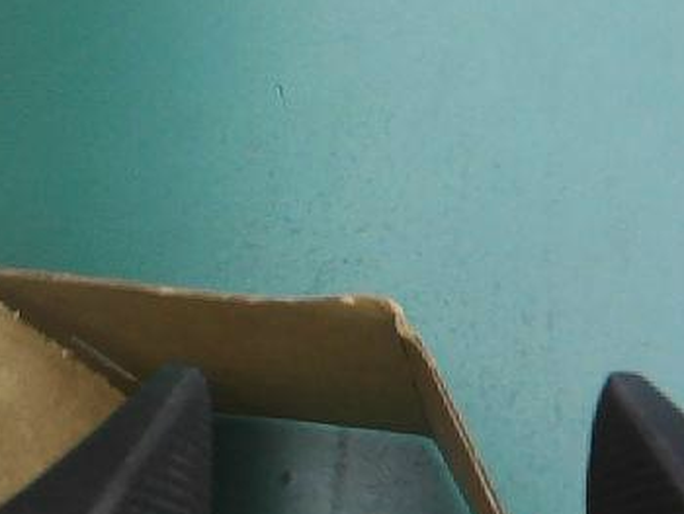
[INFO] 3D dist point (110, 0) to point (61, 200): 10.2 cm
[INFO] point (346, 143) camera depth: 43.4 cm
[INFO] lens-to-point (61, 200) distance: 44.2 cm
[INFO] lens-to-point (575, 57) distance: 43.3 cm
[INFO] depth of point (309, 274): 42.0 cm
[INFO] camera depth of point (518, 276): 41.0 cm
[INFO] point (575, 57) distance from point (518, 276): 10.7 cm
